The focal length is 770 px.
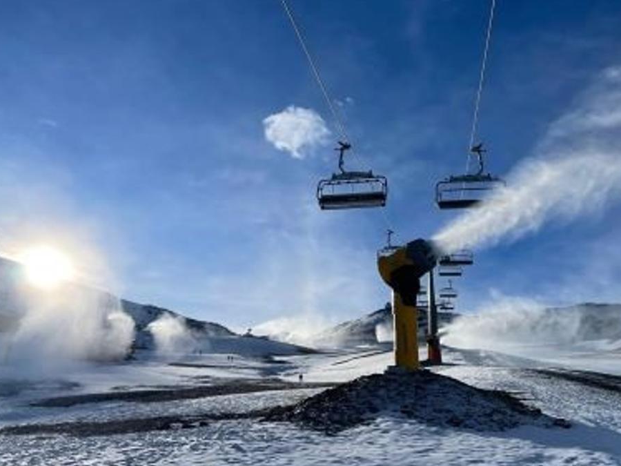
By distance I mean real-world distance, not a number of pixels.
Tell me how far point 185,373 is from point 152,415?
5492cm

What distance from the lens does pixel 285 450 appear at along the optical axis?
51.6 feet

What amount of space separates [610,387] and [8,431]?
24745mm

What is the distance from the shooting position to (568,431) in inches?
723

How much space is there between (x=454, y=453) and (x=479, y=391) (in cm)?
672

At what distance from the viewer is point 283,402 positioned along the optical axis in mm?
27157

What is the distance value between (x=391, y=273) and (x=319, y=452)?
28.4 feet

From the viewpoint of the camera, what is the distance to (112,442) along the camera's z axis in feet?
58.7

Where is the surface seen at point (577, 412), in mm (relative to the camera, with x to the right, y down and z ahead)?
(7580, 5087, 21758)

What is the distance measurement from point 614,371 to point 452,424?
58648 millimetres

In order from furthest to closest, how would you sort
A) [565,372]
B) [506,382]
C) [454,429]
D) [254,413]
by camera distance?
1. [565,372]
2. [506,382]
3. [254,413]
4. [454,429]

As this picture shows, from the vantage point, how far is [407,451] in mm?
15342

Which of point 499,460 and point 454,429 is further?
point 454,429

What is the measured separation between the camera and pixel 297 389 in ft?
114

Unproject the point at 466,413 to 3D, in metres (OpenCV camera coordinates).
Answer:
(3.91, 4.52, 19.28)

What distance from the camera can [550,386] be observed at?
29350 mm

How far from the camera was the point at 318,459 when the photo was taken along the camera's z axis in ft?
48.7

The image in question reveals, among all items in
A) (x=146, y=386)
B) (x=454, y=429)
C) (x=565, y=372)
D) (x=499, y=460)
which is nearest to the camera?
(x=499, y=460)

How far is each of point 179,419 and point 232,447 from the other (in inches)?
299

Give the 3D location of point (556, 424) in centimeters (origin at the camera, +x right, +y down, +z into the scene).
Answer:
(617, 481, 1926)

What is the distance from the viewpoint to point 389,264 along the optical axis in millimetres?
23295

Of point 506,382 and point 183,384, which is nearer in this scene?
point 506,382

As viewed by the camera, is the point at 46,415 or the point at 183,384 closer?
the point at 46,415
